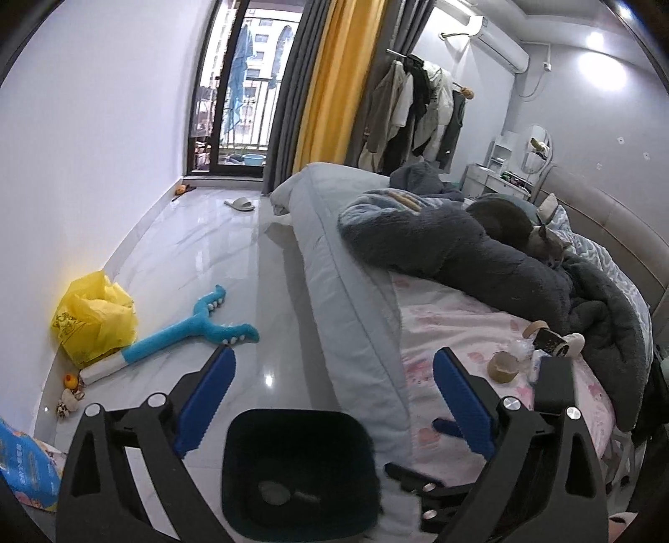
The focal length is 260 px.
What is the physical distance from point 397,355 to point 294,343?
0.542m

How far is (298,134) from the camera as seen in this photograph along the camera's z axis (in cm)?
163.6

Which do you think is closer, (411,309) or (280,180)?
(411,309)

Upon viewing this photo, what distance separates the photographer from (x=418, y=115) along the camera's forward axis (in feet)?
5.286

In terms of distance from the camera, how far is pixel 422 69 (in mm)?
1333

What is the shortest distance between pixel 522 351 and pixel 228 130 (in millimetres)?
3264

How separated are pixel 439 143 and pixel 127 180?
2200mm

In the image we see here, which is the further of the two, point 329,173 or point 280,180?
point 280,180

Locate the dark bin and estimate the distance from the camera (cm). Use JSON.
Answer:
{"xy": [299, 463], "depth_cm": 48.2}

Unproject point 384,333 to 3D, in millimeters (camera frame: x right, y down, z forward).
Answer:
(80, 86, 382)

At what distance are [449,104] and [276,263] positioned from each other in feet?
6.033

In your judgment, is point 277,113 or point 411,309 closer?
point 411,309

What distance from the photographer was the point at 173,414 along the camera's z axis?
2.49 inches

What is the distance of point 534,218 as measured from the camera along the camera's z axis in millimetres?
1299

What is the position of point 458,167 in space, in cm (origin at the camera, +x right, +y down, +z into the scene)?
(129.1, -112.3, 223.4)

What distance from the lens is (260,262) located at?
1164 mm

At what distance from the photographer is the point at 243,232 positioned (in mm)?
1360

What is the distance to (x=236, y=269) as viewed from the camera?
3.566 ft

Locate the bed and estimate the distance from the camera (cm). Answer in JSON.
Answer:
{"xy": [359, 334], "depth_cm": 43.4}
